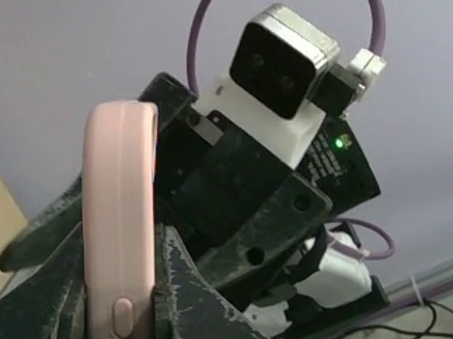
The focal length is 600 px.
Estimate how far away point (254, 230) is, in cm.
26.4
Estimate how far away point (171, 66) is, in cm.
78.1
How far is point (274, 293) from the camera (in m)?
0.409
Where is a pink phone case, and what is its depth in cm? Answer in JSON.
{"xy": [122, 121], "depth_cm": 11.0}
